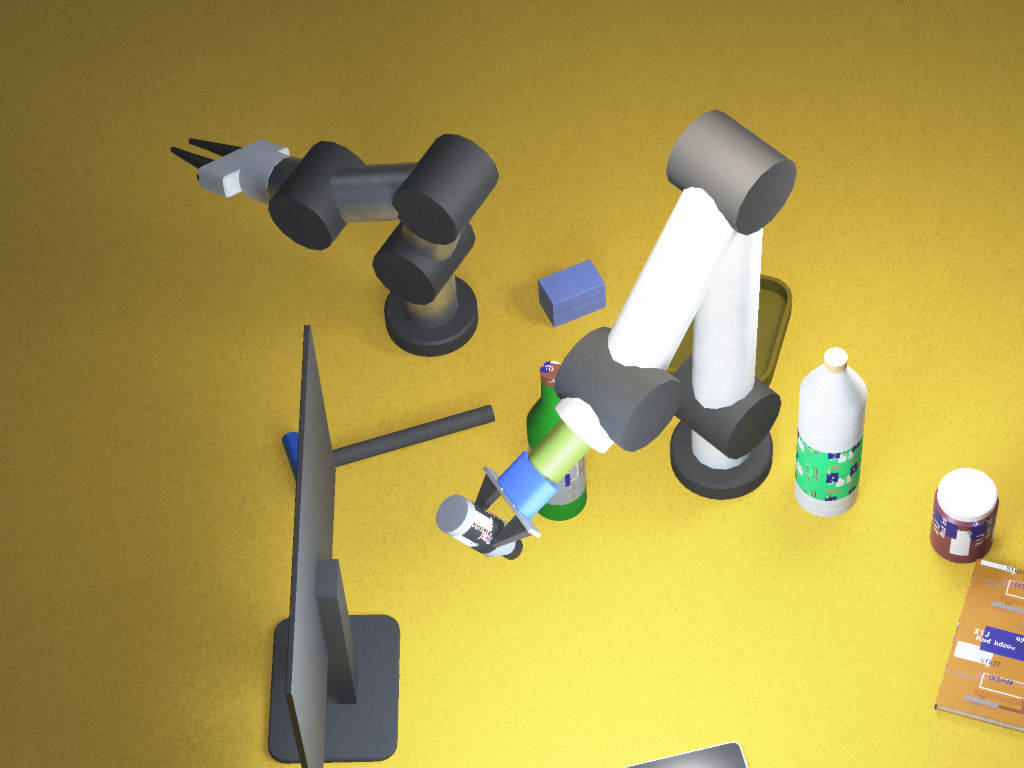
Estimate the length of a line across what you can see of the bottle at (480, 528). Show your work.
True span ≈ 4.8 cm
Edge pixels: (470, 546), (490, 512)
Apparent span = √((490 − 470)² + (546 − 512)²) = 39 px
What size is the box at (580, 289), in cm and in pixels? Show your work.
True span ≈ 9.3 cm
Edge pixels: (541, 305), (602, 281)
Apparent span = √((602 − 541)² + (305 − 281)²) = 66 px
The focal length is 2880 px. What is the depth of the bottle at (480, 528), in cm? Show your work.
Depth = focal length × true span ÷ apparent span = 2880 × 4.8 ÷ 39 = 354.5 cm
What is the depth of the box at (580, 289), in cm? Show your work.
Depth = focal length × true span ÷ apparent span = 2880 × 9.3 ÷ 66 = 405.8 cm
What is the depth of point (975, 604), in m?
3.837
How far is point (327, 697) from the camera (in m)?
3.806
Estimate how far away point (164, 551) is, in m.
3.964
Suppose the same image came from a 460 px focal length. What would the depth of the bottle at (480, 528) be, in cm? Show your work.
Depth = focal length × true span ÷ apparent span = 460 × 4.8 ÷ 39 = 56.6 cm
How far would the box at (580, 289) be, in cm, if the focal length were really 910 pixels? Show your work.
Depth = focal length × true span ÷ apparent span = 910 × 9.3 ÷ 66 = 128.2 cm
